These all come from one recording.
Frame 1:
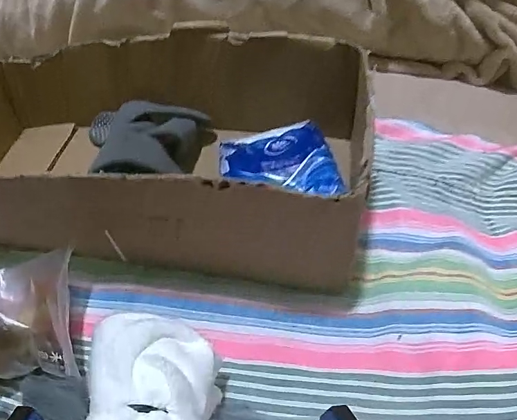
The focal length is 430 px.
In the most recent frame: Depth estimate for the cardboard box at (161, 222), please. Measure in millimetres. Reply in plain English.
Close to 174 millimetres.
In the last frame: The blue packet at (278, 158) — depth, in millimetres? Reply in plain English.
It's 221 millimetres away.
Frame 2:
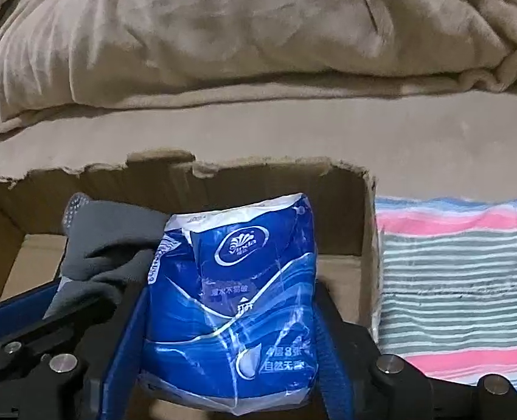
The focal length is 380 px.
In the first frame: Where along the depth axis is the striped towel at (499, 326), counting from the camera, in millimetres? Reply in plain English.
Its depth is about 162 millimetres.
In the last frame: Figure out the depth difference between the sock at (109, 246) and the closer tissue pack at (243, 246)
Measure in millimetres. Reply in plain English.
About 22 millimetres further away.
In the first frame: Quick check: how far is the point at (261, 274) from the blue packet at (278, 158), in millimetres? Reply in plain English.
~64 millimetres
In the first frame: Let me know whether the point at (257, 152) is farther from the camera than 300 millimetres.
No
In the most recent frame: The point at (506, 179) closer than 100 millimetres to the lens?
No
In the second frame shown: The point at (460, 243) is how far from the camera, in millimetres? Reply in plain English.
181 millimetres, roughly.
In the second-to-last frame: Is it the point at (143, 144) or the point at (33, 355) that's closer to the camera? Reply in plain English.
That would be the point at (33, 355).
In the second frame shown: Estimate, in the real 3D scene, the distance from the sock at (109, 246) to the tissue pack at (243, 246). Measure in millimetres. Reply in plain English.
roughly 60 millimetres
